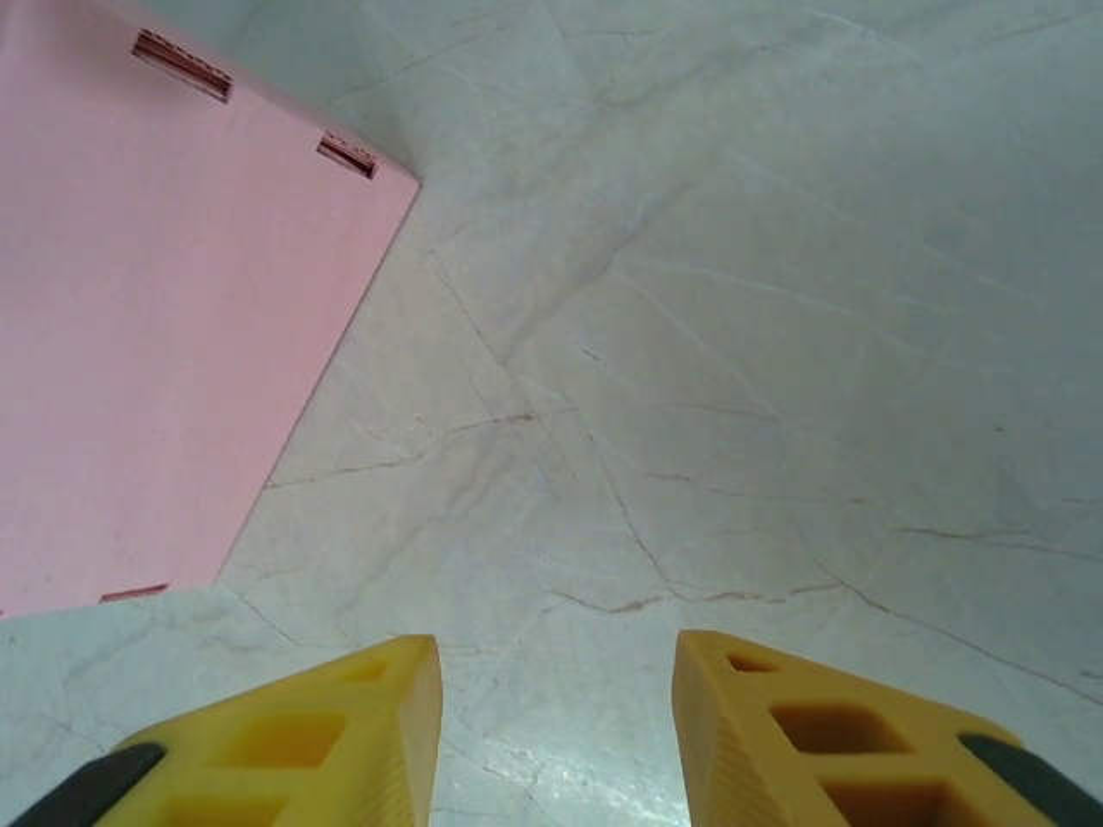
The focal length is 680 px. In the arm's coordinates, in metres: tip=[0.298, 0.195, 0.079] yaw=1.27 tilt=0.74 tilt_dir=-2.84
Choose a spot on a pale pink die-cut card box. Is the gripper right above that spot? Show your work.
Pale pink die-cut card box: at (197, 228)
Going straight down, the gripper lands at: (690, 605)
Error right in the image ≈ -0.091 m
Error up in the image ≈ 0.085 m
Image right, in the arm's axes = (cos(yaw), sin(yaw)) = (cos(1.27), sin(1.27)) = (0.296, 0.955)
Image up, in the arm's axes = (-sin(yaw), cos(yaw)) = (-0.955, 0.296)
Move = error right × image right + error up × image up = -0.091 × (0.296, 0.955) + 0.085 × (-0.955, 0.296) = (-0.108, -0.062) m
New position = tip + move = (0.298, 0.195) + (-0.108, -0.062) = (0.190, 0.133) m
Length of the move = √((-0.108)² + (-0.062)²) = 0.125 m
Lined up (within 0.02 m)? 0.125 ≥ 0.02, so no
